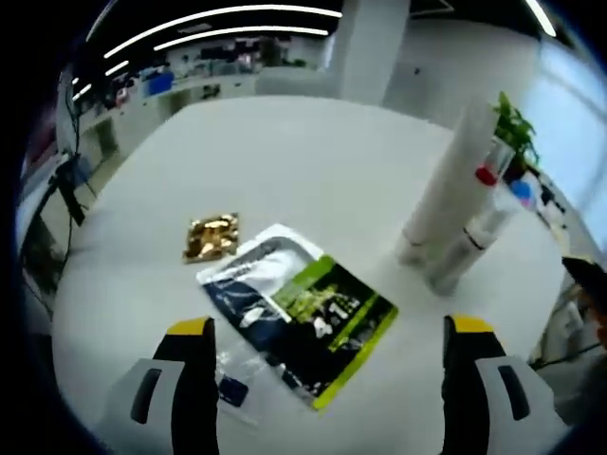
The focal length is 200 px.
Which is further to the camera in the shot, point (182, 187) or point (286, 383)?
point (182, 187)

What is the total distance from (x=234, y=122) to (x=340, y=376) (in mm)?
593

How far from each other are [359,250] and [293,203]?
10.6 centimetres

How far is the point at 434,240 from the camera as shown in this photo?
0.624 ft

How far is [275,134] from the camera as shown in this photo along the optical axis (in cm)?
41.9

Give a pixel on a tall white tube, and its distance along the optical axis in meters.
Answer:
[450,181], 0.138 meters

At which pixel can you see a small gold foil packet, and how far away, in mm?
[210, 237], 199 mm

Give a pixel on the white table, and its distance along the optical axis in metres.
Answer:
[285,162], 0.328 metres

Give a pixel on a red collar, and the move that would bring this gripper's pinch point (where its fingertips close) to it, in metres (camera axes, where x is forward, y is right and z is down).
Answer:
[486,176], offset (0.020, 0.163, -0.106)

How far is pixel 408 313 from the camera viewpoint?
0.578 ft

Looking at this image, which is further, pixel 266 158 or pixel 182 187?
pixel 266 158

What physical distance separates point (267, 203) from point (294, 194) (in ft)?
0.132

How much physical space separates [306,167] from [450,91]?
2707mm

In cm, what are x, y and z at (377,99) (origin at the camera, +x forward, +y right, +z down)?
(232.6, 76.9, -190.5)

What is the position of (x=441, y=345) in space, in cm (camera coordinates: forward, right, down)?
(15.3, 11.9, 11.3)

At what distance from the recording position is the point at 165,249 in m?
0.177

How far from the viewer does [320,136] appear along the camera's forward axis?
1.450 ft

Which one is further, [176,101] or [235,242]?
[176,101]

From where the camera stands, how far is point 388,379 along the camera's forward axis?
0.130m

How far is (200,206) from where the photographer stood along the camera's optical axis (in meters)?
0.230

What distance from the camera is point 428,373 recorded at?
0.133 metres
